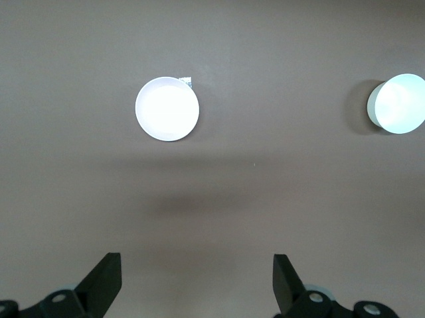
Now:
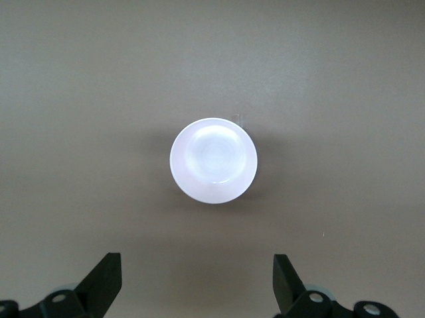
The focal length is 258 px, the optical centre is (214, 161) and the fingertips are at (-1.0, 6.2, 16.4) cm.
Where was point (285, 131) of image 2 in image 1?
[218, 87]
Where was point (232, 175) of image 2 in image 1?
[183, 121]
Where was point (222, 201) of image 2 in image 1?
[176, 138]
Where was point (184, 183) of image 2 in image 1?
[148, 126]
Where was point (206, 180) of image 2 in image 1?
[163, 125]
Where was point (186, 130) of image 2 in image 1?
[146, 85]
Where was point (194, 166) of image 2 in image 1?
[154, 116]
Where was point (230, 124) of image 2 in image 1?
[178, 81]
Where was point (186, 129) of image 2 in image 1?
[145, 86]
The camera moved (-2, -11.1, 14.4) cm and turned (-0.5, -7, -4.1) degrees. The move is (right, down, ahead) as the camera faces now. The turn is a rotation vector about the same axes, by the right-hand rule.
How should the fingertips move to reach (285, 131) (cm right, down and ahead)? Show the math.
Same point in image 1: (218, 87)
Lens distortion: small
Corrected for the turn = (218, 87) rotated by (0.5, 7, 4.1) degrees = (255, 85)
Parallax in y = 85 - 131 = -46 px
Pixels from centre = 85 - 161 = -76 px
Depth = (focal length * move down - pixels from centre * move ahead) / parallax = (258 * (-11.1) - (-76) * 14.4) / (-46) = (-2863.8 - (-1094.4)) / (-46) = -1769.4 / (-46) = 38.5 cm
Right of the camera = (x - centre x) * depth / focal length = (285 - 214) * 38.5 / 258 = 10.6 cm
Down from the camera = (y - centre y) * depth / focal length = (131 - 161) * 38.5 / 258 = -4.5 cm
Offset = (right, down, depth) - fingertips = (10.6, -4.5, 38.5) - (-1.0, 6.2, 16.4) = (11.6, -10.7, 22.1) cm
Would the fingertips close on that exact spot? no
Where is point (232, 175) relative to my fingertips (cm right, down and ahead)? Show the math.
Same point in image 1: (183, 121)
Lens distortion: small
Corrected for the turn = (183, 121) rotated by (0.5, 7, 4.1) degrees = (218, 118)
Parallax in y = 118 - 175 = -57 px
Pixels from centre = 118 - 161 = -43 px
Depth = (focal length * move down - pixels from centre * move ahead) / parallax = (258 * (-11.1) - (-43) * 14.4) / (-57) = (-2863.8 - (-619.2)) / (-57) = -2244.6 / (-57) = 39.4 cm
Right of the camera = (x - centre x) * depth / focal length = (232 - 214) * 39.4 / 258 = 2.7 cm
Down from the camera = (y - centre y) * depth / focal length = (175 - 161) * 39.4 / 258 = 2.1 cm
Offset = (right, down, depth) - fingertips = (2.7, 2.1, 39.4) - (-1.0, 6.2, 16.4) = (3.7, -4.1, 23.0) cm
Would the fingertips close on that exact spot? no
